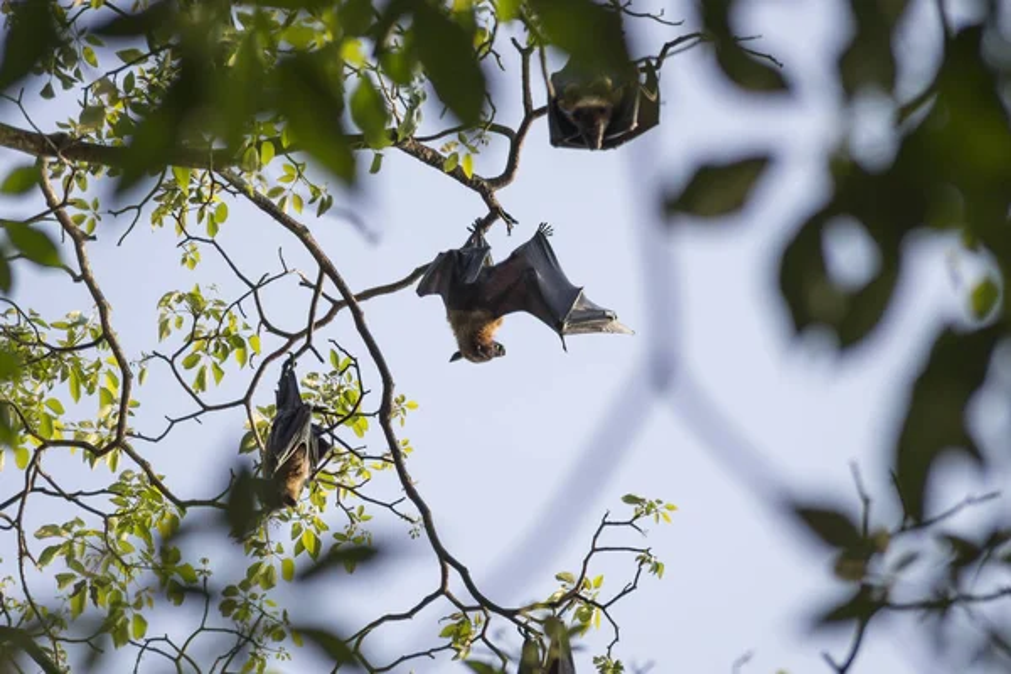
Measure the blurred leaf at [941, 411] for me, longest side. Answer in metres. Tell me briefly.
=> That's around 0.096m.
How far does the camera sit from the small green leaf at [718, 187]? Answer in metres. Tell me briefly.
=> It's about 1.001m away.
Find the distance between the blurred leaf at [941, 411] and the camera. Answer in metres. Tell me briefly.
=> It's roughly 0.980m from the lens.
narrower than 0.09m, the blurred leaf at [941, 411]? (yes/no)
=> Yes.
